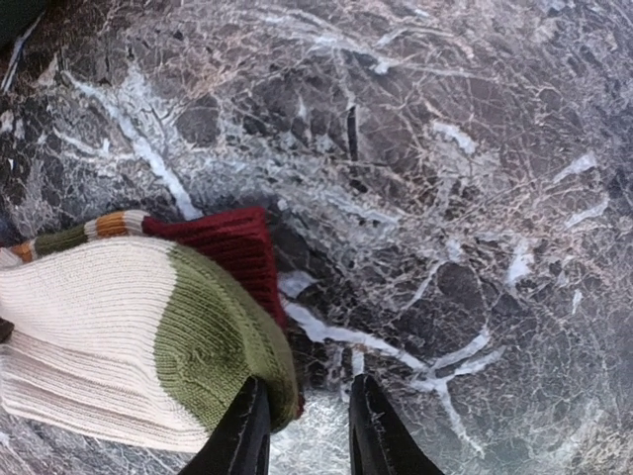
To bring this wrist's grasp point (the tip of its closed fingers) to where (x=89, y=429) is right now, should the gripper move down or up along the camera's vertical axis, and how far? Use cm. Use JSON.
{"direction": "down", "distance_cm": 2.2}

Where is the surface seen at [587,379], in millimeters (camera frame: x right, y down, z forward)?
(114, 58, 96)

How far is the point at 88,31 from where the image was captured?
0.338ft

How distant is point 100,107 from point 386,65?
0.339 feet

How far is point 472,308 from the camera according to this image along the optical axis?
3.90 inches

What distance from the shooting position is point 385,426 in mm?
66

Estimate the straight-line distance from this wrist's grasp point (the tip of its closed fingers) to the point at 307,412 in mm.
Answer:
17

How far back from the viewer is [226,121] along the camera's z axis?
0.10 meters

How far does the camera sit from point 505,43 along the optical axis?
0.292ft

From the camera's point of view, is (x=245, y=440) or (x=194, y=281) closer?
(x=245, y=440)

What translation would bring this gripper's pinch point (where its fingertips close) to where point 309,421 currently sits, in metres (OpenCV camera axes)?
(0.000, 0.013, 0.015)

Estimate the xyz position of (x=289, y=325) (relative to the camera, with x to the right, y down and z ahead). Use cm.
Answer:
(-0.6, 2.8, 10.5)

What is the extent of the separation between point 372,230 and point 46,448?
213 mm

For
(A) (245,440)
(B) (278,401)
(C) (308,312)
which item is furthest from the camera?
(C) (308,312)

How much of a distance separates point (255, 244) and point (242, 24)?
0.07 meters

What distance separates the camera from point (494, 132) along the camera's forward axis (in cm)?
9.3

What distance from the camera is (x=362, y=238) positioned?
0.330 ft

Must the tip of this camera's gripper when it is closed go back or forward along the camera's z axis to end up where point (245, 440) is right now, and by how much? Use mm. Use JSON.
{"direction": "back", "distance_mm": 31}

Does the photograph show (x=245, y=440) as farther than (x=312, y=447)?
No

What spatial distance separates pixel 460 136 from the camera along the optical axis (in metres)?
0.09

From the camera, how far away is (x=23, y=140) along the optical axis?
0.11 metres

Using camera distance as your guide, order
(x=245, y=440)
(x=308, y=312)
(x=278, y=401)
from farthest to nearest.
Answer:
(x=308, y=312)
(x=278, y=401)
(x=245, y=440)

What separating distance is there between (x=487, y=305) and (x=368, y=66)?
8.5 cm

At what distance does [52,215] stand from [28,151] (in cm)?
3.4

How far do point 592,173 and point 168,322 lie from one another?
5.91 inches

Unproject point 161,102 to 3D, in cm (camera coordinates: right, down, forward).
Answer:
(-5.0, -4.6, 10.3)
